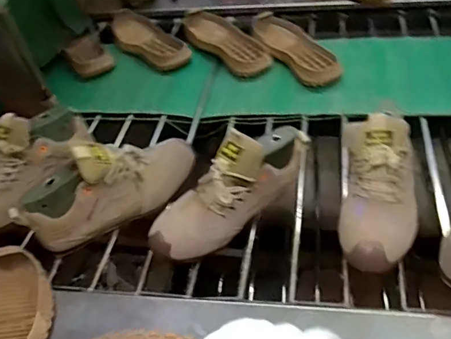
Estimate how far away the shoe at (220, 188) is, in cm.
60.9
